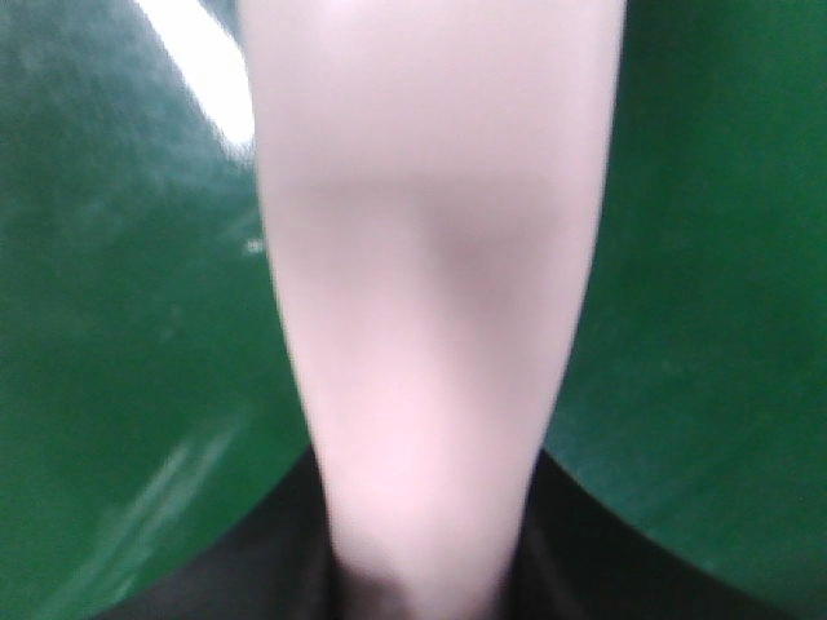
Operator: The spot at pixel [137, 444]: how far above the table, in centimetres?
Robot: 0.0 centimeters
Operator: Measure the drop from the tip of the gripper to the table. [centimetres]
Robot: 5.9 centimeters
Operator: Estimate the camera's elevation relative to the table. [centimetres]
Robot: 16.6 centimeters
